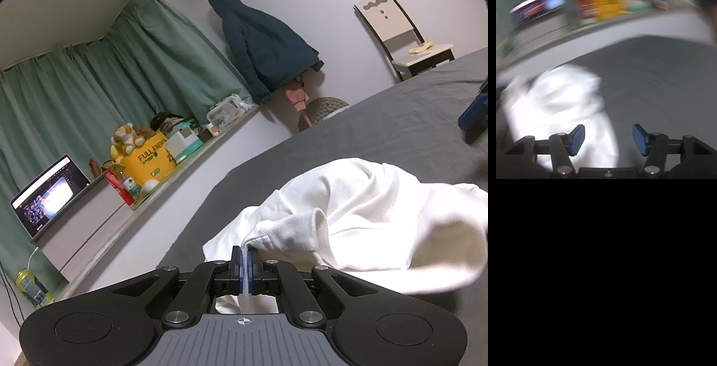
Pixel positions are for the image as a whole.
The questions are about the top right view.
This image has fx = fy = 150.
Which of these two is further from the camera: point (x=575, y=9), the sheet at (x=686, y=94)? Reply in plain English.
Point (x=575, y=9) is further.

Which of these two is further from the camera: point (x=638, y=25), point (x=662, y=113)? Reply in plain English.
Point (x=638, y=25) is further.

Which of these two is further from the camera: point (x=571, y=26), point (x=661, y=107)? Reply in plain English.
Point (x=571, y=26) is further.

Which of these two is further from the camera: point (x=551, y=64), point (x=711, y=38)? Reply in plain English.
Point (x=711, y=38) is further.

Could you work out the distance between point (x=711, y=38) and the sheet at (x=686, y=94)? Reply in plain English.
That's roughly 154cm.

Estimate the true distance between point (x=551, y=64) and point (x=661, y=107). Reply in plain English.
That's roughly 71cm.

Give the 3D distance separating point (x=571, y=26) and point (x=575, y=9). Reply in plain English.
Close to 18cm.

